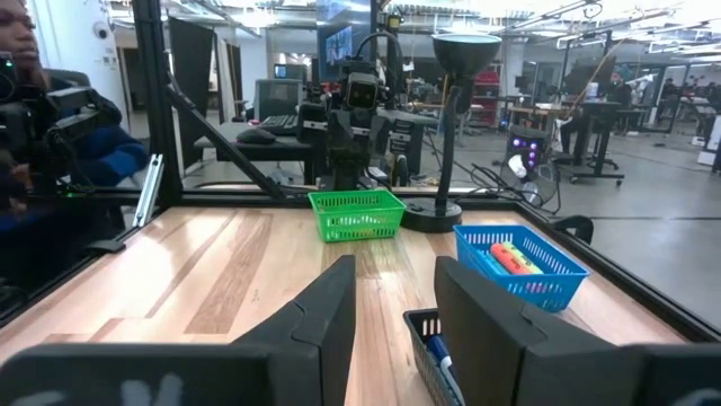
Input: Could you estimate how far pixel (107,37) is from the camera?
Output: 3.66 m
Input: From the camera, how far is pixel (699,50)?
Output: 4.25 m
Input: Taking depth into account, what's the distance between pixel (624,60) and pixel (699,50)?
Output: 0.85 m
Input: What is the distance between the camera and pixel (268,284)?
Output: 0.47 m
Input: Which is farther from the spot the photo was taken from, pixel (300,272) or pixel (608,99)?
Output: pixel (608,99)
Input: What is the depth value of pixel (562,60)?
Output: 4.30 m
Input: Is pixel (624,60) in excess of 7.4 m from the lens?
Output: no
